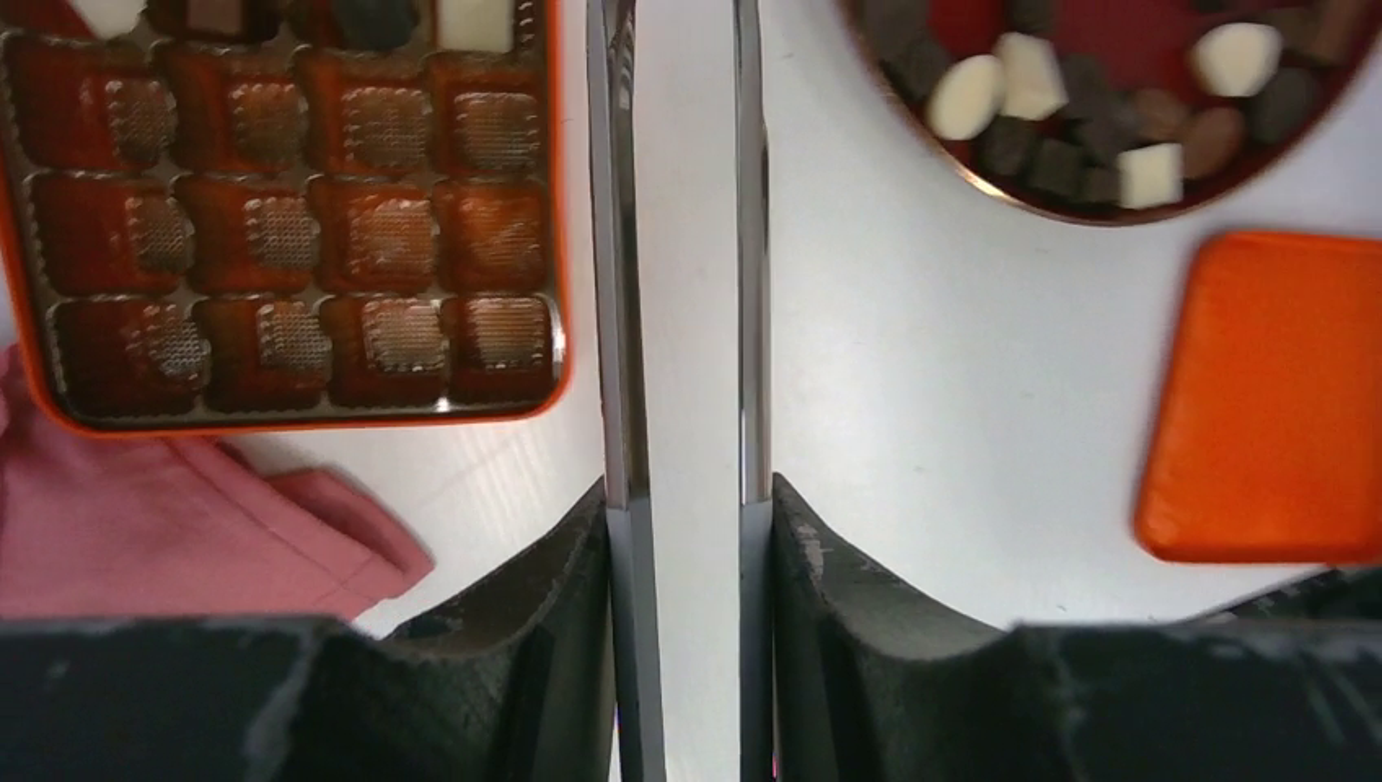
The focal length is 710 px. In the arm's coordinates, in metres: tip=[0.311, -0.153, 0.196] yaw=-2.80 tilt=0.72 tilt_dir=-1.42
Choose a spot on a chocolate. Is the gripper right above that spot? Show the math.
Chocolate: pixel (1283, 105)
Where the gripper would land: (631, 363)
Gap right in the image: about 0.314 m
Gap up in the image: about 0.120 m
Image right, in the arm's axes = (cos(yaw), sin(yaw)) = (cos(-2.80), sin(-2.80)) = (-0.942, -0.335)
Image up, in the arm's axes = (-sin(yaw), cos(yaw)) = (0.335, -0.942)
Move = gap right * image right + gap up * image up = 0.314 * (-0.942, -0.335) + 0.120 * (0.335, -0.942) = (-0.256, -0.218) m
New position = tip + move = (0.311, -0.153) + (-0.256, -0.218) = (0.055, -0.371) m
Distance to move = sqrt((-0.256)^2 + (-0.218)^2) = 0.336 m
Lined up (within 0.02 m)? 0.336 >= 0.02, so no
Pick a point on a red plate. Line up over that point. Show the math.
Red plate: pixel (1139, 33)
Where the gripper would land: (631, 363)
Gap right in the image: about 0.245 m
Gap up in the image: about 0.153 m
Image right, in the arm's axes = (cos(yaw), sin(yaw)) = (cos(-2.80), sin(-2.80)) = (-0.942, -0.335)
Image up, in the arm's axes = (-sin(yaw), cos(yaw)) = (0.335, -0.942)
Move = gap right * image right + gap up * image up = 0.245 * (-0.942, -0.335) + 0.153 * (0.335, -0.942) = (-0.180, -0.226) m
New position = tip + move = (0.311, -0.153) + (-0.180, -0.226) = (0.131, -0.379) m
Distance to move = sqrt((-0.180)^2 + (-0.226)^2) = 0.289 m
Lined up before moving (within 0.02 m)? 0.289 >= 0.02, so no
